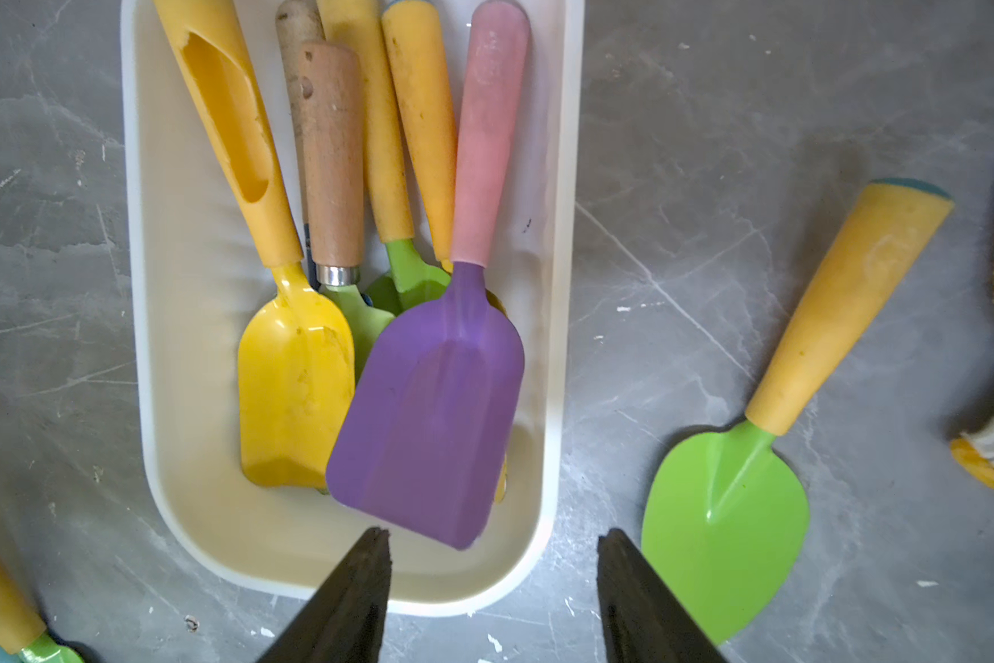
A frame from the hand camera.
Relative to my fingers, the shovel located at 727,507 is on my right.
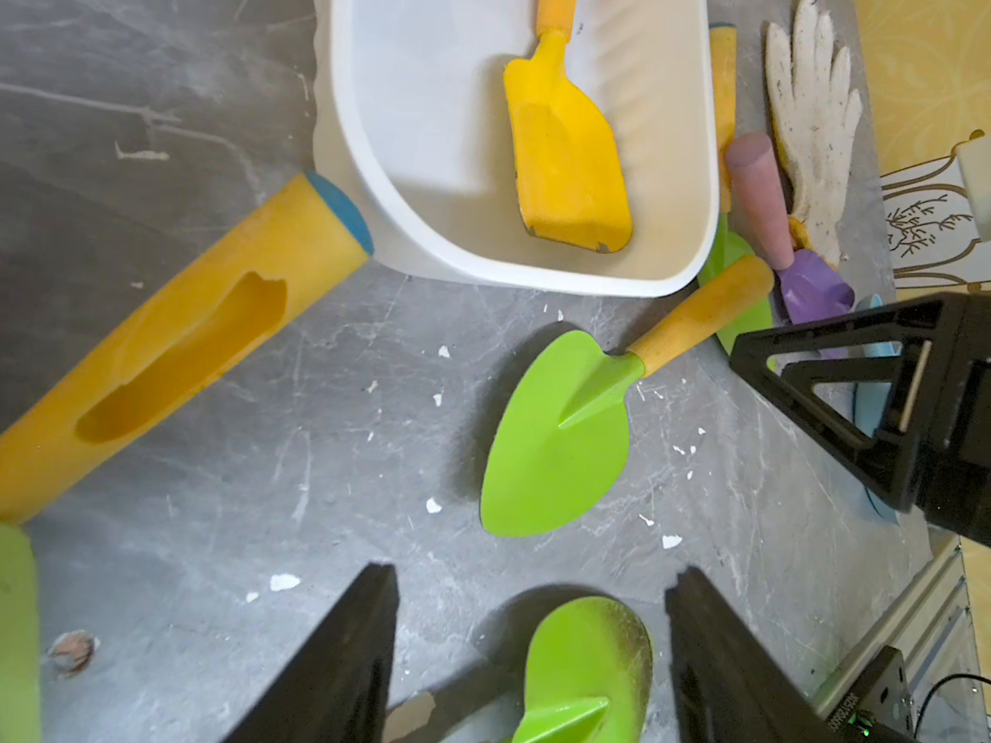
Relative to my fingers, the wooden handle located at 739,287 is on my right.
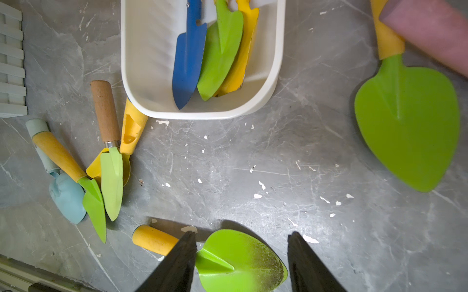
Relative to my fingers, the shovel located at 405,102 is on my right.
